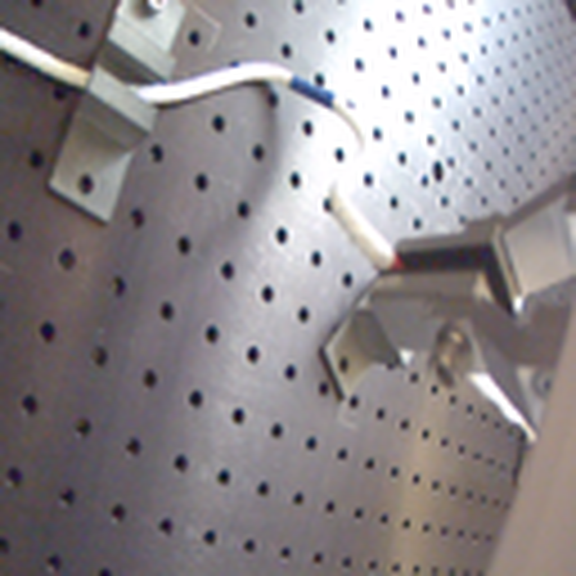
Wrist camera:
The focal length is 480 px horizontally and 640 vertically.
Q1. The spot at pixel (182, 339) — depth? Reply in plain English.
A1. The depth is 21.7 centimetres.

Q2. The spot at pixel (168, 479) — depth? Reply in plain English.
A2. The depth is 21.3 centimetres.

Q3. The spot at pixel (119, 132) — depth? Reply in plain English.
A3. The depth is 18.5 centimetres.

Q4. The spot at pixel (524, 119) — depth? Reply in plain English.
A4. The depth is 40.8 centimetres.

Q5. The spot at pixel (209, 155) — depth? Reply in plain English.
A5. The depth is 22.4 centimetres.

Q6. The spot at pixel (380, 425) — depth? Reply in plain English.
A6. The depth is 29.4 centimetres.

